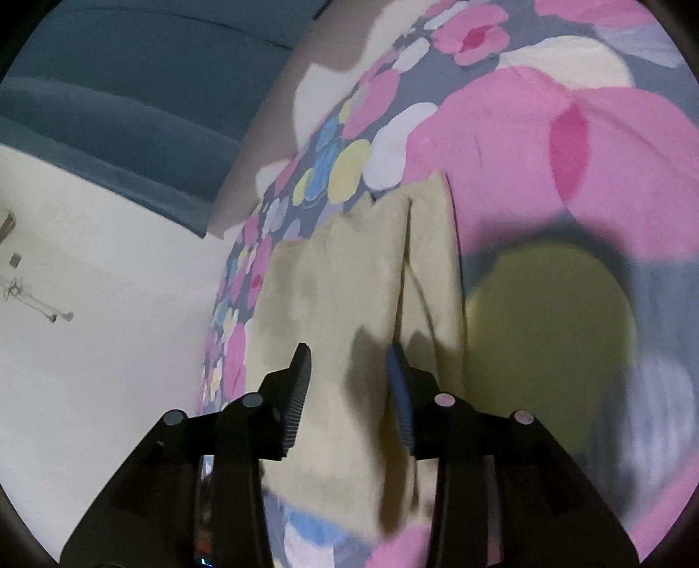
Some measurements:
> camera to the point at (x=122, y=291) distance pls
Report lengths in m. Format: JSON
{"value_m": 1.034}
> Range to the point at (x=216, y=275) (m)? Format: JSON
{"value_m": 1.109}
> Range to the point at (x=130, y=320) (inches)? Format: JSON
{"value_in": 40.1}
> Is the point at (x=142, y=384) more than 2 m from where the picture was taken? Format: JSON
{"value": false}
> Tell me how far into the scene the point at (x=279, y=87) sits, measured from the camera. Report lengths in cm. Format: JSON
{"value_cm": 52.6}
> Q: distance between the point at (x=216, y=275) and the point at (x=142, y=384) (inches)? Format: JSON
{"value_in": 26.9}
